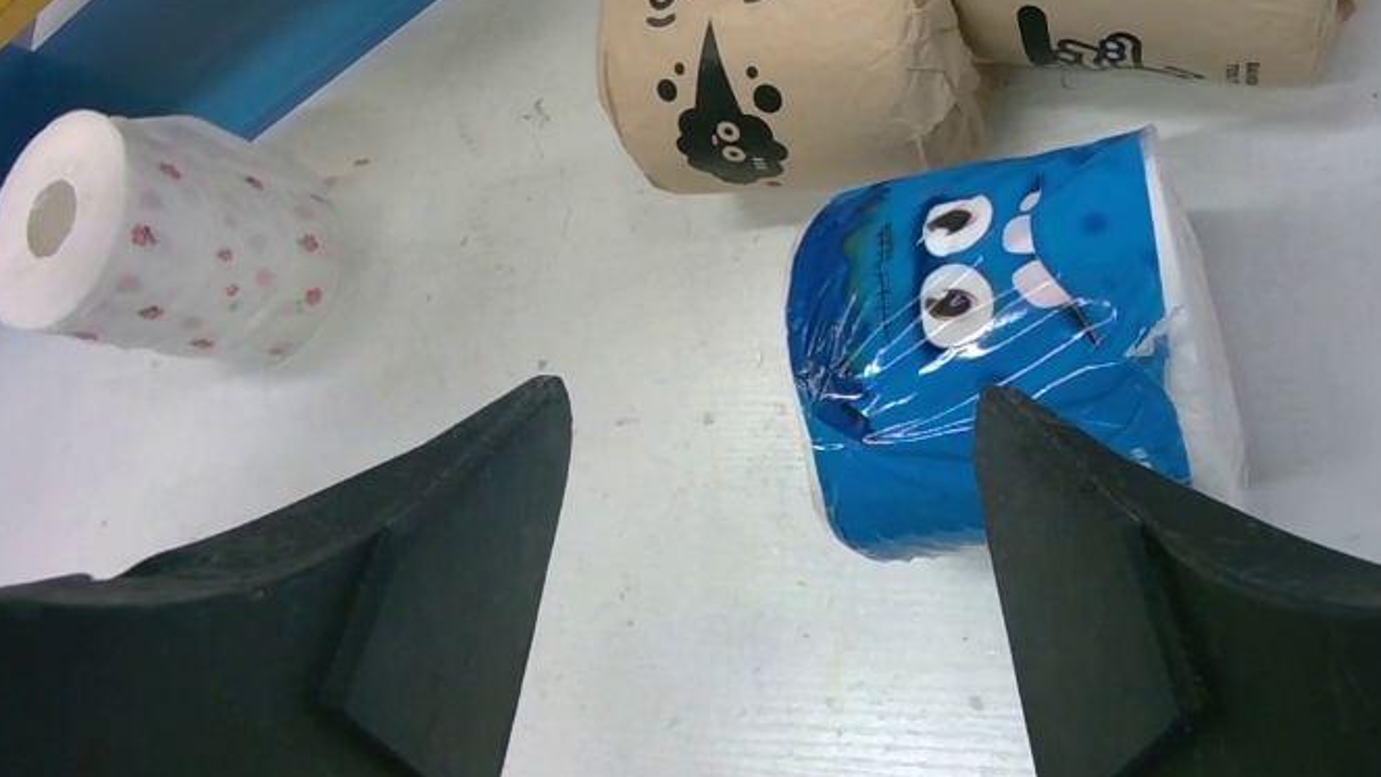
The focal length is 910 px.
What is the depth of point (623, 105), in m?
0.31
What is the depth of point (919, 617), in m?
0.32
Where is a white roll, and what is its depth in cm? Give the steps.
Position in the image: (165, 246)
Endpoints: (150, 349), (187, 116)
Size in pixels = sqrt((187 - 150)^2 + (349 - 116)^2) = 236 px
Actual size ≈ 11.5 cm
Distance = focal length * actual size / size in pixels = 910 * 11.5 / 236 = 44.3 cm
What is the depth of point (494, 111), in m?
0.47
